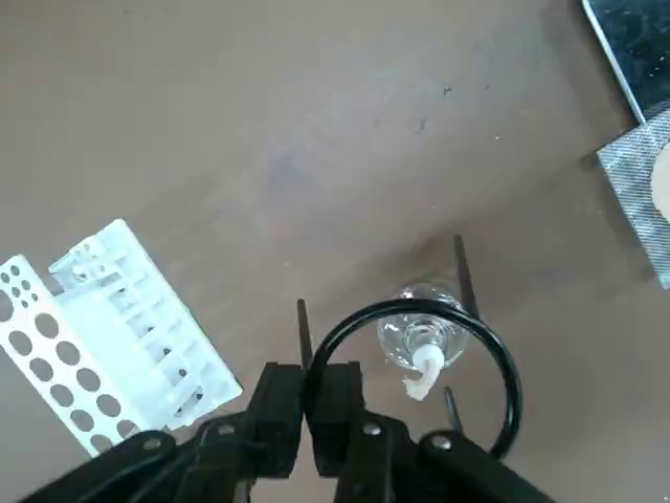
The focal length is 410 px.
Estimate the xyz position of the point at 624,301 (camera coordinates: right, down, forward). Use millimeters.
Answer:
(257, 41, 360)

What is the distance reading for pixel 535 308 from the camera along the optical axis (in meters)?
0.372

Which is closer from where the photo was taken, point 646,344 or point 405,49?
point 405,49

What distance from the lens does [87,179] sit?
0.397 metres

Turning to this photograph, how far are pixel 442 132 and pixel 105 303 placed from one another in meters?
0.370

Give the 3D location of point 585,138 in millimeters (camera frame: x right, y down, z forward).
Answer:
(204, -96, 331)

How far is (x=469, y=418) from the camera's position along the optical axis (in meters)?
0.408

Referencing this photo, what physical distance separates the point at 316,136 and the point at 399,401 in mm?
273

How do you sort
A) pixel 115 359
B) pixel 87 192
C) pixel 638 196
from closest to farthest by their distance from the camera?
pixel 638 196, pixel 115 359, pixel 87 192

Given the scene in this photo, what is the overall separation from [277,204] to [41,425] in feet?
1.340

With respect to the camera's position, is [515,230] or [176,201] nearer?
[515,230]

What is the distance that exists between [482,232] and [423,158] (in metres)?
0.084

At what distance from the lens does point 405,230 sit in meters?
0.369

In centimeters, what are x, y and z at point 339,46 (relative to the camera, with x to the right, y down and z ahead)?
(0.1, -17.5, 33.8)

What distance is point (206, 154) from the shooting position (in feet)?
1.232

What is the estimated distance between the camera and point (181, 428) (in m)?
0.447

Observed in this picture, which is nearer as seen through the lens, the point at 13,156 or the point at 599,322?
the point at 599,322

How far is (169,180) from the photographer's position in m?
0.387

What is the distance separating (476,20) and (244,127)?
0.213m

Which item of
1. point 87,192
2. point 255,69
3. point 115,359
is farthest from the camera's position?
point 87,192

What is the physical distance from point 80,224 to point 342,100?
0.294 m

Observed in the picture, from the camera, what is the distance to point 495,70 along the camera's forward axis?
0.327m

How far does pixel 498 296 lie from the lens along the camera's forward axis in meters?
0.373
